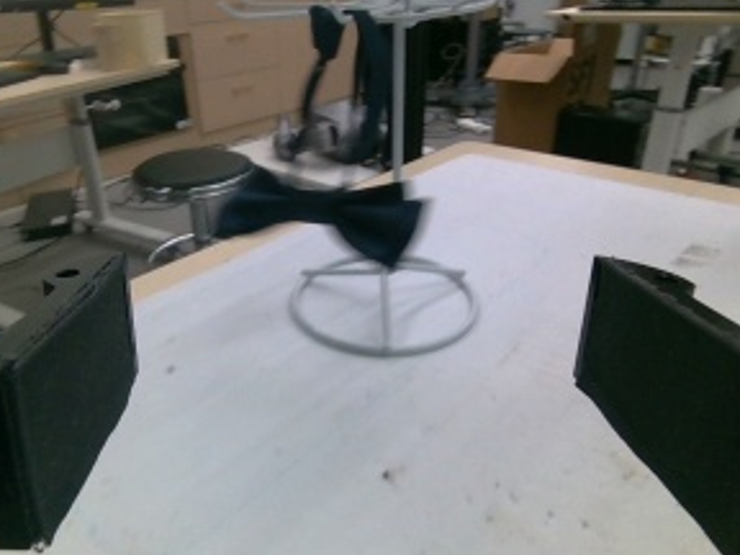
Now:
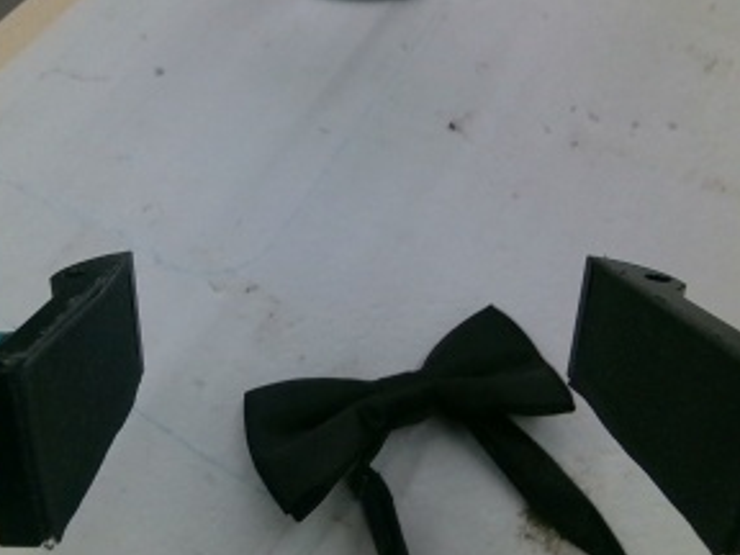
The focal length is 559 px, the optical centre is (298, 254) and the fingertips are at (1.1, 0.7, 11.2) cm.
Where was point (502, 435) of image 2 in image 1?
out of view
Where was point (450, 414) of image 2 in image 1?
out of view
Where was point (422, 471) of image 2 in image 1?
out of view
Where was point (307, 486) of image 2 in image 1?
out of view
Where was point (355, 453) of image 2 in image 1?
out of view
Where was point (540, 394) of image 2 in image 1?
out of view
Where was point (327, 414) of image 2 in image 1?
out of view
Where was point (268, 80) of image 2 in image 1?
[250, 398]
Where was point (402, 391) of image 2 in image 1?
out of view
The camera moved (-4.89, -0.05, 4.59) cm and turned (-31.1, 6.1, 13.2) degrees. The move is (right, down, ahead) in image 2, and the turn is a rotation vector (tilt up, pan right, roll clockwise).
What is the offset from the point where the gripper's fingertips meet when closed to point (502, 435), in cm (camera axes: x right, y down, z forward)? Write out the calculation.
In image 1: out of view, so can't triangulate
Depth ≈ 16.8 cm
Right of the camera = (x - centre x) * depth / focal length = (502 - 298) * 16.8 / 559 = 6.1 cm
Down from the camera = (y - centre y) * depth / focal length = (435 - 254) * 16.8 / 559 = 5.4 cm
Offset = (right, down, depth) - fingertips = (6.1, 5.4, 16.8) - (1.1, 0.7, 11.2) = (5.0, 4.7, 5.6) cm
Between the fingers? no
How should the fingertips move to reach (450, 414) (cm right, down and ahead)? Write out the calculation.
In image 1: out of view, so can't triangulate
Depth ≈ 17.2 cm
Right of the camera = (x - centre x) * depth / focal length = (450 - 298) * 17.2 / 559 = 4.7 cm
Down from the camera = (y - centre y) * depth / focal length = (414 - 254) * 17.2 / 559 = 4.9 cm
Offset = (right, down, depth) - fingertips = (4.7, 4.9, 17.2) - (1.1, 0.7, 11.2) = (3.6, 4.2, 6.0) cm
Between the fingers? no
